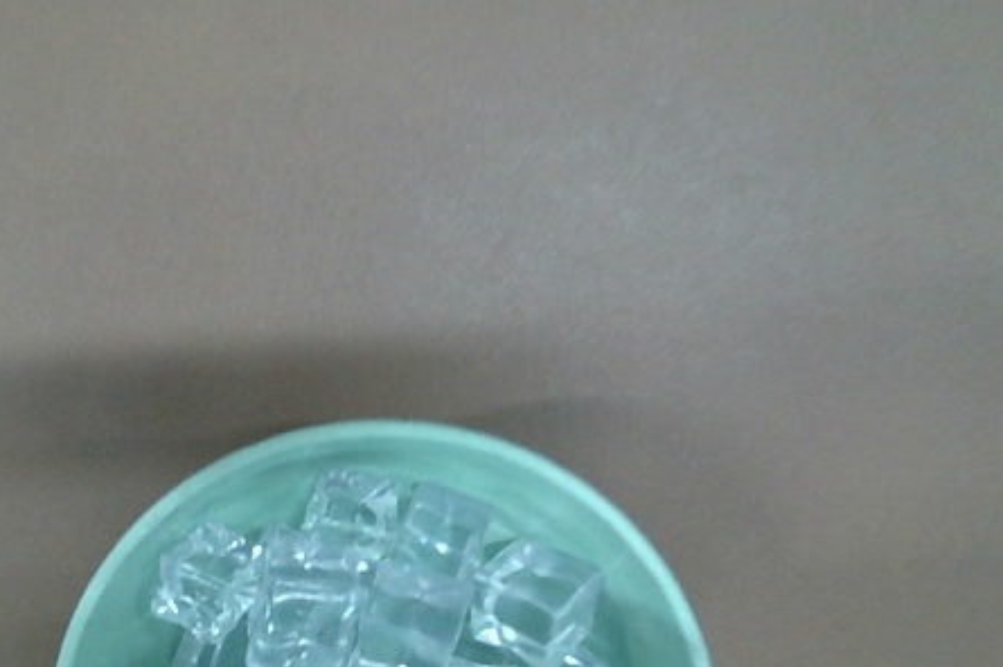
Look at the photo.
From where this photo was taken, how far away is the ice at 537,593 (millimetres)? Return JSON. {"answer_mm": 198}
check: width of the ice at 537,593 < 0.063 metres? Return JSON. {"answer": true}
